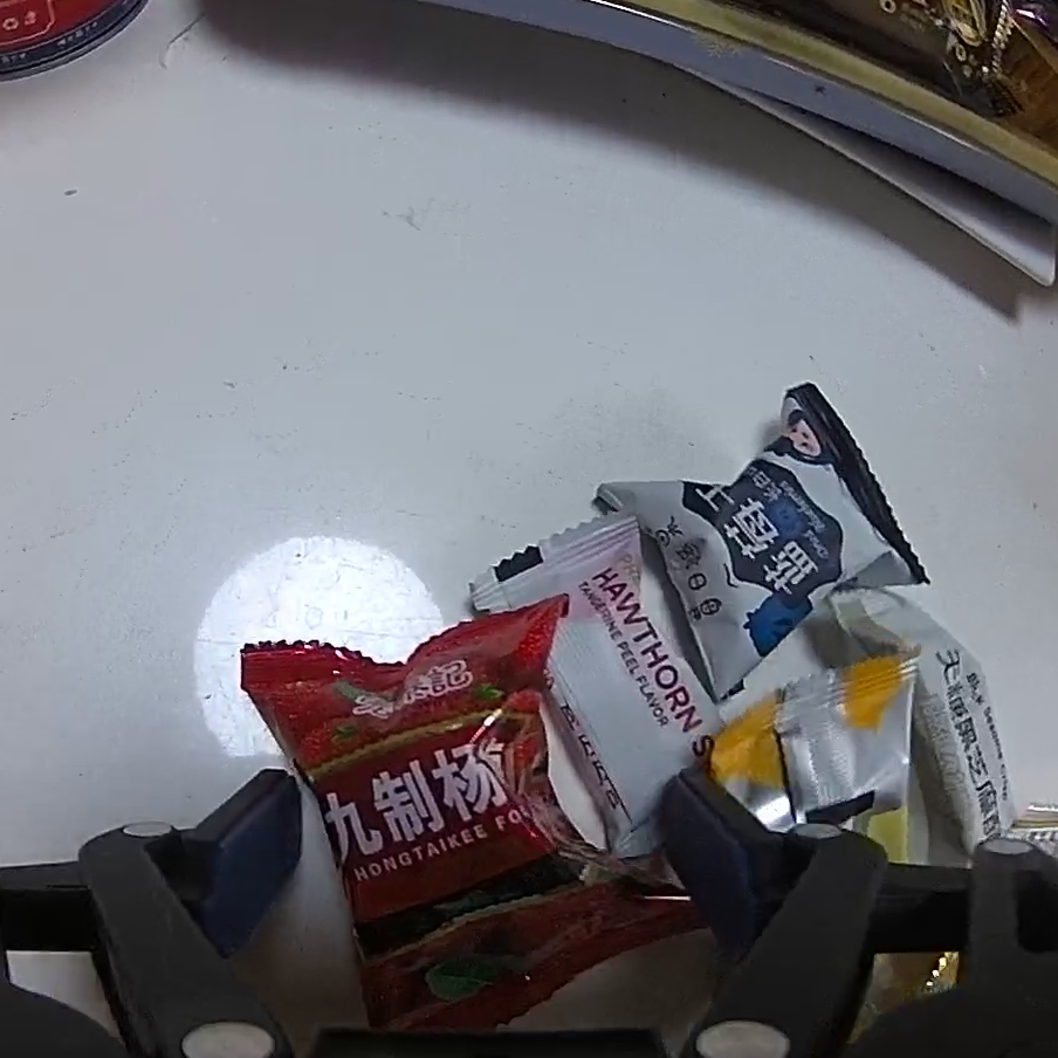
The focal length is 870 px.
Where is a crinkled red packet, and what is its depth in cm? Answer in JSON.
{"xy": [478, 897], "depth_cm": 13.6}
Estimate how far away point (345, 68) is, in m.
0.209
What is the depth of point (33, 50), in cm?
18.7
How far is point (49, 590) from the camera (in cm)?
16.5
